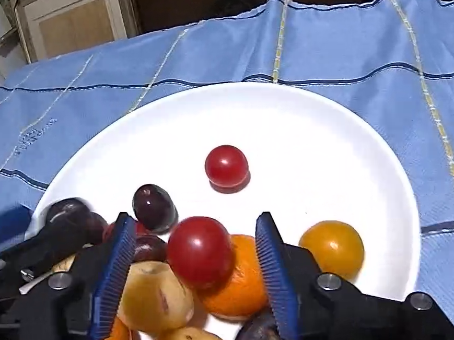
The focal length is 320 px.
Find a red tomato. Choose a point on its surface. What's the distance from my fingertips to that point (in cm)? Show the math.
Where the fingertips would meet: pixel (199, 228), depth ≈ 12.9 cm
Red tomato: pixel (201, 258), depth ≈ 12.8 cm
Forward = object depth - fingertip depth = 12.8 - 12.9 = -0.1 cm
Right of the fingertips ≈ 0.1 cm
Down from the fingertips ≈ 1.3 cm
Distance = √(forward² + right² + down²) = √((-0.1)² + 0.1² + 1.3²) = 1.3 cm
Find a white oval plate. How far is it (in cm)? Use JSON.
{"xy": [320, 163], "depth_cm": 21.3}
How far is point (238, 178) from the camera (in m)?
0.215
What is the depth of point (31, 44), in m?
1.337
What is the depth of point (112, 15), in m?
1.160
